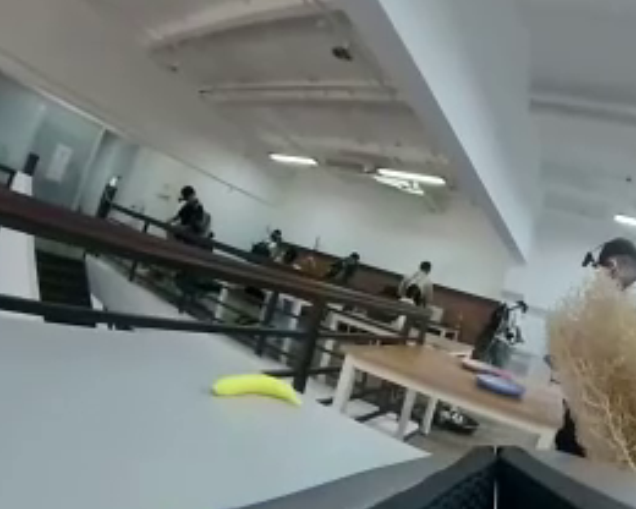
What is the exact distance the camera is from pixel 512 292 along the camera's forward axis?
5148 millimetres

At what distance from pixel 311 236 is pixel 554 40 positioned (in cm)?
468.9

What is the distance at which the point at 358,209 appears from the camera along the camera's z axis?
20.744 ft

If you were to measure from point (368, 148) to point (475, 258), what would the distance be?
264.6 cm

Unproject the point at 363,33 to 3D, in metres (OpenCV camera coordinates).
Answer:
(0.148, -1.092, 1.734)

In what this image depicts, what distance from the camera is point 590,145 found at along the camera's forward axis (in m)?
3.507

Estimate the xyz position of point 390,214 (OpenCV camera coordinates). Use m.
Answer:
(1.153, -0.675, 6.142)

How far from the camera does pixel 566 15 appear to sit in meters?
2.315

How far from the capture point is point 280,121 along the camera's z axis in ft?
22.195

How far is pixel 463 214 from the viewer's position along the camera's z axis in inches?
222.33

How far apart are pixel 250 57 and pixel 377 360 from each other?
5207 mm

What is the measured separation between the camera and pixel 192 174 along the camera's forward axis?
22.223 feet

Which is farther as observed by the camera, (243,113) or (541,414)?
(243,113)

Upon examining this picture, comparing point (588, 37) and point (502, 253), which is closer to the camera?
point (588, 37)

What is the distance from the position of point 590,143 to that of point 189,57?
620.5 cm

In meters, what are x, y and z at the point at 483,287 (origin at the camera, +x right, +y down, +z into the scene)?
(2.501, 0.523, 5.353)

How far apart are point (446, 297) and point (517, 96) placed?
345.9 centimetres

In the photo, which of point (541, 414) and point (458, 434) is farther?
point (458, 434)

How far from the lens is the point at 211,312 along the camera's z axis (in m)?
4.806

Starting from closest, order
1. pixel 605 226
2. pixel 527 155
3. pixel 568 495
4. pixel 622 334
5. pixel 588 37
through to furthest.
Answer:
1. pixel 568 495
2. pixel 622 334
3. pixel 588 37
4. pixel 527 155
5. pixel 605 226

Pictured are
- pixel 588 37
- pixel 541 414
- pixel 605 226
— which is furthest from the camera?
pixel 605 226

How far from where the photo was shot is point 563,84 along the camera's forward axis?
3.031m

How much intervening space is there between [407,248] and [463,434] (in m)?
3.493
